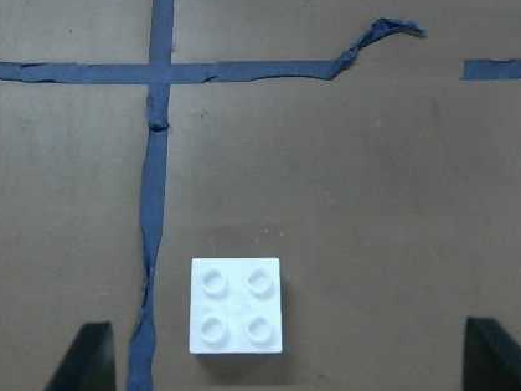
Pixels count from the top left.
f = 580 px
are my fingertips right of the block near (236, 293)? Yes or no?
Yes.
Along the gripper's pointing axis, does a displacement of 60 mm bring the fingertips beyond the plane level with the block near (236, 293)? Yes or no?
Yes.
